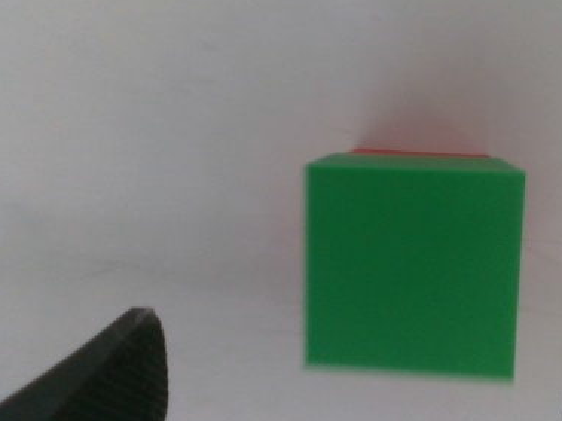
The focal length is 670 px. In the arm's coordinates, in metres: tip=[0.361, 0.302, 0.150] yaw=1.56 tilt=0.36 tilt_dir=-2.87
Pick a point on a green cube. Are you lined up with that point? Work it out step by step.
Green cube: at (412, 264)
Spot straight below the gripper: (369, 333)
Offset right in the image ≈ 0.009 m
Offset up in the image ≈ 0.015 m
Image right, in the arm's axes = (cos(yaw), sin(yaw)) = (cos(1.56), sin(1.56)) = (0.011, 1.000)
Image up, in the arm's axes = (-sin(yaw), cos(yaw)) = (-1.000, 0.011)
Move = offset right × image right + offset up × image up = 0.009 × (0.011, 1.000) + 0.015 × (-1.000, 0.011) = (-0.015, 0.009) m
New position = tip + move = (0.361, 0.302) + (-0.015, 0.009) = (0.346, 0.311) m
Distance to move = √((-0.015)² + 0.009²) = 0.017 m
Lined up (within 0.02 m)? 0.017 < 0.02, so yes
